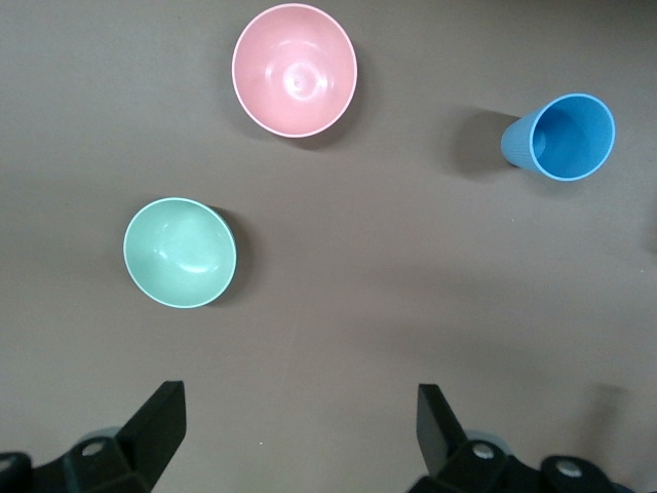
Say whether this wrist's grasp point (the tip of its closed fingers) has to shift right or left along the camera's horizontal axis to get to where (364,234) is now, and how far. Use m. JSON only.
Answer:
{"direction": "right", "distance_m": 0.055}

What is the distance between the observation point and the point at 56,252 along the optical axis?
1.750 ft

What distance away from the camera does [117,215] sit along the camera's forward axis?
0.522 meters

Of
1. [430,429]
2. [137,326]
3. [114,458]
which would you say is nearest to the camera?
[114,458]

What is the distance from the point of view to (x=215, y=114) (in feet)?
1.612

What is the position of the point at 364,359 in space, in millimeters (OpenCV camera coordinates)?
(47, 156, 554)

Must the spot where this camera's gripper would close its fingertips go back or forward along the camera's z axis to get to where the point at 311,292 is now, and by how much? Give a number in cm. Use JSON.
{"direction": "forward", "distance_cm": 37.2}

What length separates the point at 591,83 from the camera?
0.472 metres

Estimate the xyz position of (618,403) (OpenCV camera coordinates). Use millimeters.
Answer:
(408, 220, 558)

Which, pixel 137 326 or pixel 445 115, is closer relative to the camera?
pixel 445 115

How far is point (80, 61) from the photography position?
482 millimetres

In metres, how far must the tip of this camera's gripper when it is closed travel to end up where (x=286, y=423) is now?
0.463

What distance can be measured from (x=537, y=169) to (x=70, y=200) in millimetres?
567

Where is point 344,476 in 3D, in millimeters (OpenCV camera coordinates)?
(20, 344, 596)

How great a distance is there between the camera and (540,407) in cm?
56.3

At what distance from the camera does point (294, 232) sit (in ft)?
1.705

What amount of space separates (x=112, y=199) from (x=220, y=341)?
237mm

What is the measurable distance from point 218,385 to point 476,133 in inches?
19.24

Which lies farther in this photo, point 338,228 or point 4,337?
point 4,337

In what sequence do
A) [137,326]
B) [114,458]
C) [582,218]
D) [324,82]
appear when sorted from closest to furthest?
1. [114,458]
2. [324,82]
3. [582,218]
4. [137,326]

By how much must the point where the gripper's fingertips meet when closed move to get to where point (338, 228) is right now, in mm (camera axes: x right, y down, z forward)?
(20, -85, 353)

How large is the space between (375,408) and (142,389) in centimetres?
33.9

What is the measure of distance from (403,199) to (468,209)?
0.084m

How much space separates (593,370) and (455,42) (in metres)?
0.475

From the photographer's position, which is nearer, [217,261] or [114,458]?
[114,458]

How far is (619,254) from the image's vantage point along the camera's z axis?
0.514m

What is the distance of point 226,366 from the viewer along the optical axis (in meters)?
0.563
